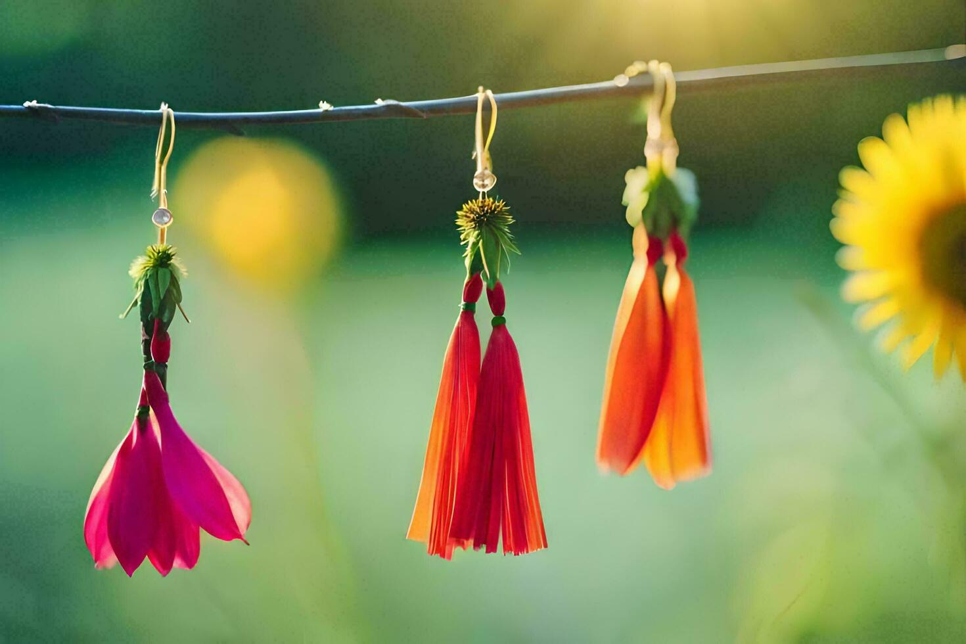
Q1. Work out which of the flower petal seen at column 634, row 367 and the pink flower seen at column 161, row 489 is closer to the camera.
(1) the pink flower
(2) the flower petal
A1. 2

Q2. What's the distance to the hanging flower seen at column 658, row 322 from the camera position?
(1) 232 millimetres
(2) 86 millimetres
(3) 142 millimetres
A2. 3

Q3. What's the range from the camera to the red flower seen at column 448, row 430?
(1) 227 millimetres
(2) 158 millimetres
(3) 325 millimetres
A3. 2

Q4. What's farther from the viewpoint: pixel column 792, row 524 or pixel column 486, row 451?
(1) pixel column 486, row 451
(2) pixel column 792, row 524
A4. 2

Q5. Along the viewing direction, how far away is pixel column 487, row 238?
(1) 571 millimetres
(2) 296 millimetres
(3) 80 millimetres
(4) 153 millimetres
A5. 4

